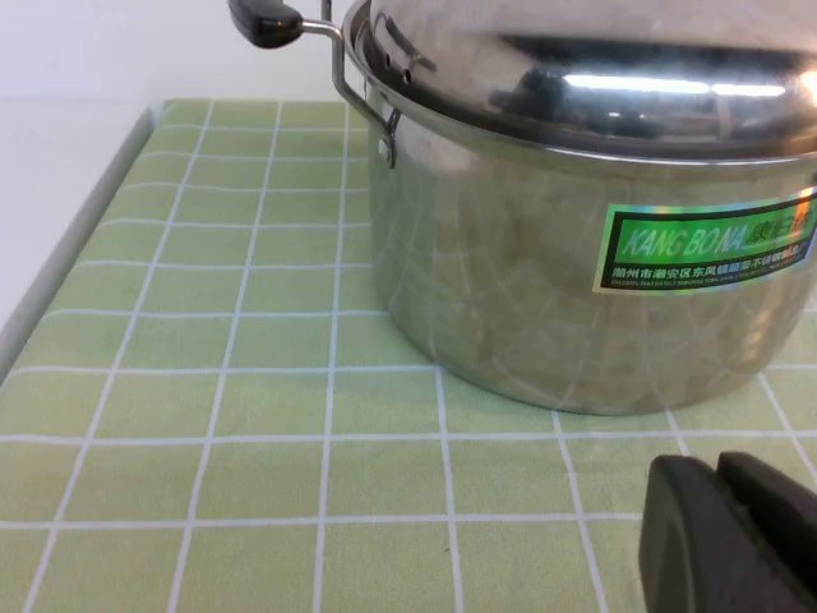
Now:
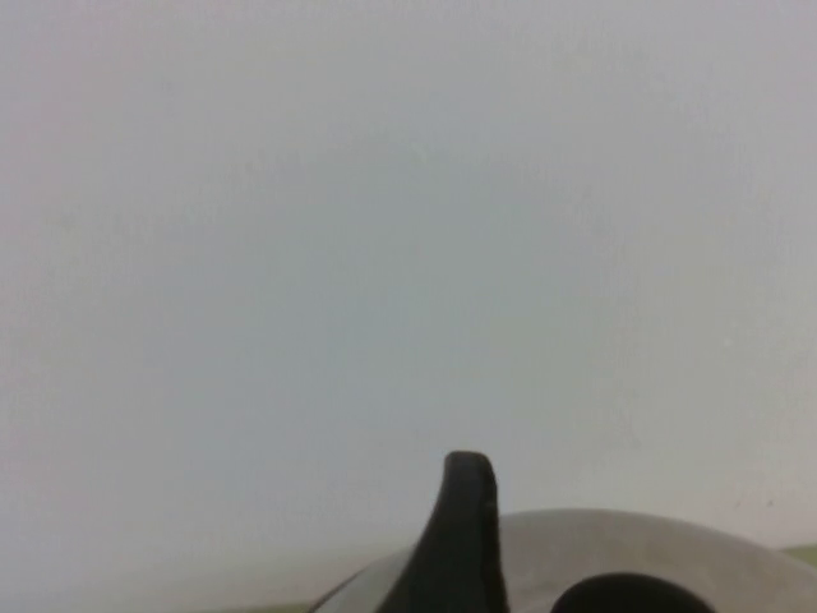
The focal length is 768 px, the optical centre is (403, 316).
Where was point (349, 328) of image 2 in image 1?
out of view
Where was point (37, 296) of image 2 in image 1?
out of view
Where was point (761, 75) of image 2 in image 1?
out of view
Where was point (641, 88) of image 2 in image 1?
out of view
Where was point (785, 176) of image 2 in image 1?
out of view
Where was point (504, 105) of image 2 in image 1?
out of view
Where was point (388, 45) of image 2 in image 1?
out of view
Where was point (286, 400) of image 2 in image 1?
out of view
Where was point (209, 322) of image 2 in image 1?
out of view
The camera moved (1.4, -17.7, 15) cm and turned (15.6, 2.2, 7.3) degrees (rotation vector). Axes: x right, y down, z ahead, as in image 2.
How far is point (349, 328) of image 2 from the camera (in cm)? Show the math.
Same point in image 1: out of view, so can't triangulate
Estimated depth ≈ 36.5 cm
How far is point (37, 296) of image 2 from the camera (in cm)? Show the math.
Same point in image 1: out of view, so can't triangulate
Estimated depth ≈ 34.3 cm
